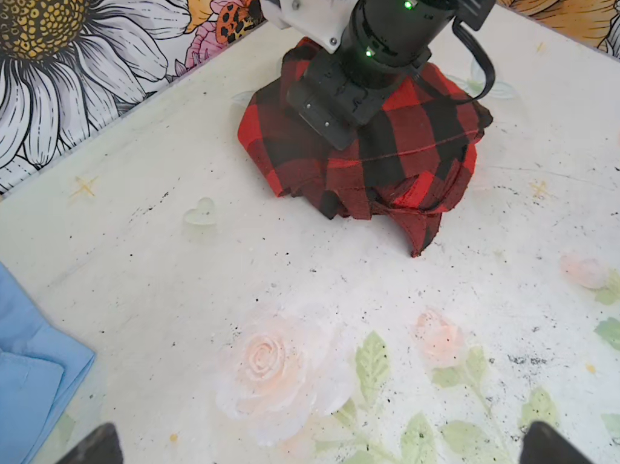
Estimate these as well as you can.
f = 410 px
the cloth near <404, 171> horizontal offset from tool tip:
Right 3 inches.
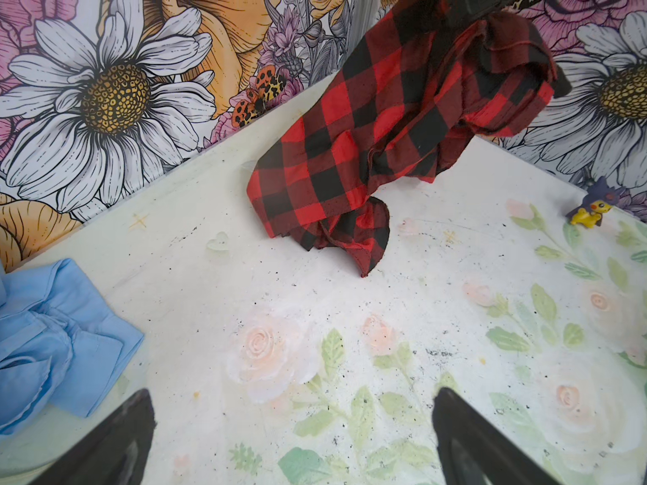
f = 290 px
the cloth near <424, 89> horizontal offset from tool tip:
Right 6 inches.
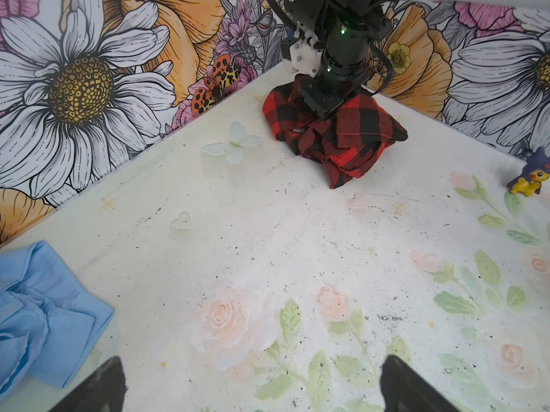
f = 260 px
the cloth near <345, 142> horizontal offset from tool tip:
Right 6 inches.
